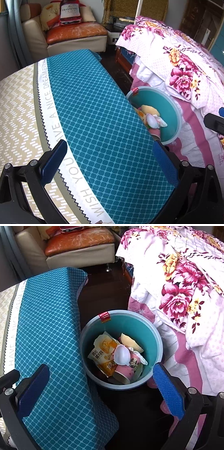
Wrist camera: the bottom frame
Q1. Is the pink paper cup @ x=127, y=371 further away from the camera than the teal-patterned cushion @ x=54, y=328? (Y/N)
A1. Y

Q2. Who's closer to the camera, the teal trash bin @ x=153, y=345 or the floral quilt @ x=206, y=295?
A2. The floral quilt

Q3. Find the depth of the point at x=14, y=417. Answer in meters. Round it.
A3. 0.04 meters

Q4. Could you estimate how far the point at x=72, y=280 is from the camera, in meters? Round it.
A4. 0.47 meters

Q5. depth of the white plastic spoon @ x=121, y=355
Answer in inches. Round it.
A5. 15 inches

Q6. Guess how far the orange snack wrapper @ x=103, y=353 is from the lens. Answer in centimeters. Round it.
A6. 38 centimeters

